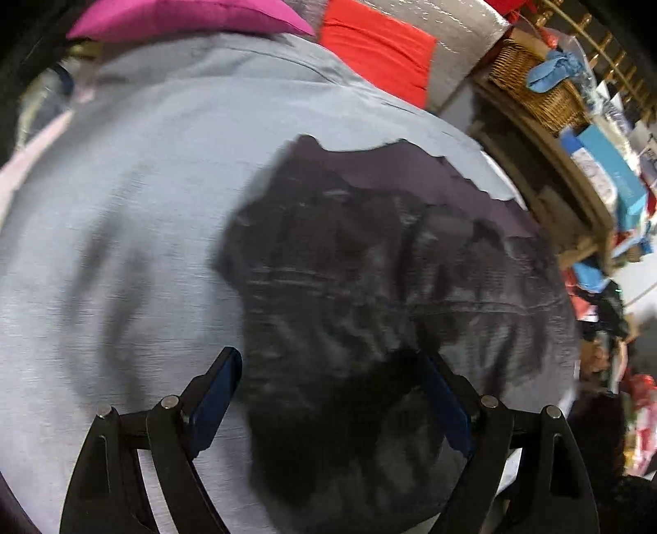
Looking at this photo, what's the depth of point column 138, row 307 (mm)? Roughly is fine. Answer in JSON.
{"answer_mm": 113}
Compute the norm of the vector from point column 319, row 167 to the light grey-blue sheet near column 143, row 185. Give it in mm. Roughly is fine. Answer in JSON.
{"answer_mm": 144}
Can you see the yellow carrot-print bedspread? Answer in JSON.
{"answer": false}
